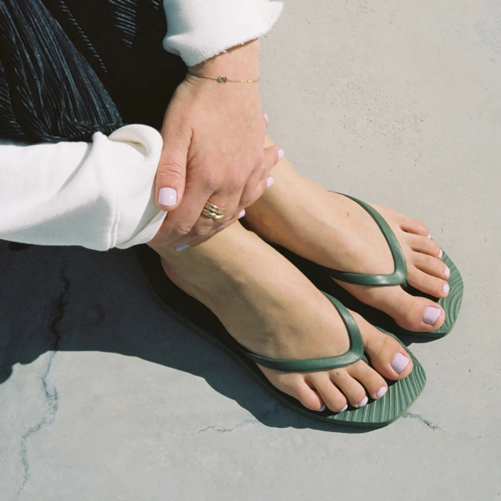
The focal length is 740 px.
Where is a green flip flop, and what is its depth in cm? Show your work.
Position in the image: (249, 359)
Endpoints: (136, 253), (405, 410)
Span in the image = √((405 − 136)² + (410 − 253)²) = 311 px
Physical span ≈ 24.0 cm
Depth = focal length × physical span ÷ span in the image = 740 × 24.0 ÷ 311 = 57.1 cm
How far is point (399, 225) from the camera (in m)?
0.595
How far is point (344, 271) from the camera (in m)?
0.559
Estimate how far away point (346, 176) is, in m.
0.631
